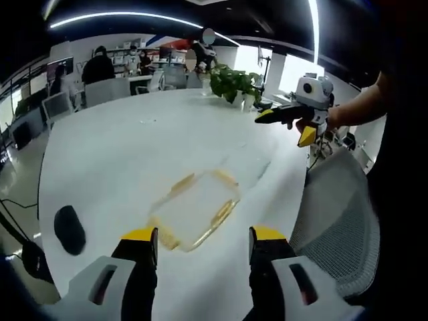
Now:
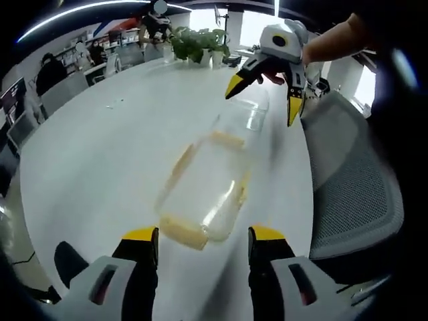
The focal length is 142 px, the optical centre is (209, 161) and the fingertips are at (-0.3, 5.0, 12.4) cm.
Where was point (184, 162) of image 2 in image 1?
[184, 185]
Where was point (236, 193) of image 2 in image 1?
[214, 219]
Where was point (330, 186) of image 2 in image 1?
[308, 249]
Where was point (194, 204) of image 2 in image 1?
[180, 218]
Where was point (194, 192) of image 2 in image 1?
[184, 209]
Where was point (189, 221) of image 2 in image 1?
[171, 228]
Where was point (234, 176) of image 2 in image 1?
[219, 206]
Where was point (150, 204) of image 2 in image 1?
[144, 210]
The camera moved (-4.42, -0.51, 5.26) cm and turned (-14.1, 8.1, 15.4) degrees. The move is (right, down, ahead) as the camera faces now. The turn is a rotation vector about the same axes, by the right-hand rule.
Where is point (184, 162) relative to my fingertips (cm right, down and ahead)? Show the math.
Match in image 1: (184, 185)
Lens distortion: small
With the camera's turn undone = (184, 185) rotated by (14.1, -8.1, -15.4) degrees = (166, 159)
Shift in x = 166 − 184 = -18 px
Pixels from centre = 166 − 209 = -43 px
Depth = (focal length × move right − pixels from centre × move ahead) / shift = (142 × (-4.42) − (-43) × 5.26) / (-18) = (-627.64 − (-226.18)) / (-18) = -401.46 / (-18) = 22.3 cm
Right of the camera ≈ -3.9 cm
Down from the camera ≈ 0.0 cm
Offset = (right, down, depth) − fingertips = (-3.9, 0.0, 22.3) − (-0.3, 5.0, 12.4) = (-3.6, -5.0, 9.9) cm
Would the fingertips close on that exact spot? no
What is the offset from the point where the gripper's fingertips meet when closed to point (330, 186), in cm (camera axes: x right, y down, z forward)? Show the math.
Match in image 1: (308, 249)
Lens distortion: too large to triangulate
Estimated depth ≈ 20.7 cm
Right of the camera ≈ 24.4 cm
Down from the camera ≈ 5.1 cm
Offset = (right, down, depth) − fingertips = (24.4, 5.1, 20.7) − (-0.3, 5.0, 12.4) = (24.7, 0.1, 8.3) cm
Would the fingertips close on that exact spot? no
